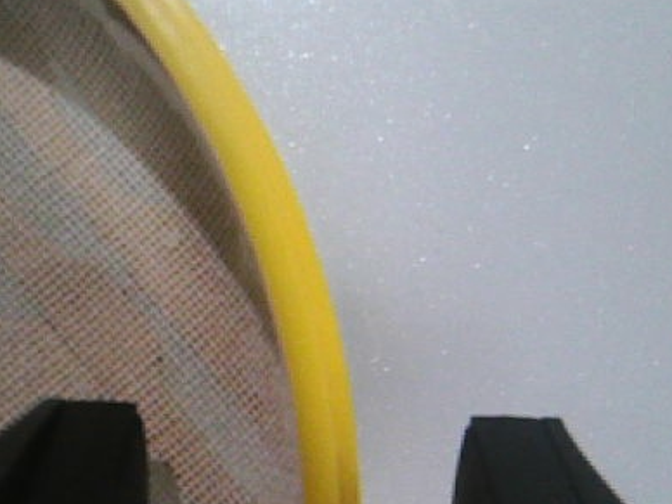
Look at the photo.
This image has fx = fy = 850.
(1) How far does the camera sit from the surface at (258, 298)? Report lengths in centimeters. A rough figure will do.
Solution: 14 centimeters
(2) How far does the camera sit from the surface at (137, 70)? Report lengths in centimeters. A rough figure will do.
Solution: 14 centimeters
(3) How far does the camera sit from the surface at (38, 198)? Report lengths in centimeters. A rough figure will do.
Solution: 14 centimeters
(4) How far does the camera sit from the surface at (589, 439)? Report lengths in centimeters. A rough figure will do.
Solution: 17 centimeters
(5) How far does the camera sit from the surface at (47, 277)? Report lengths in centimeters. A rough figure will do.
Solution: 14 centimeters
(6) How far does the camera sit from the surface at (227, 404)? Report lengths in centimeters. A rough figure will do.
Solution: 14 centimeters
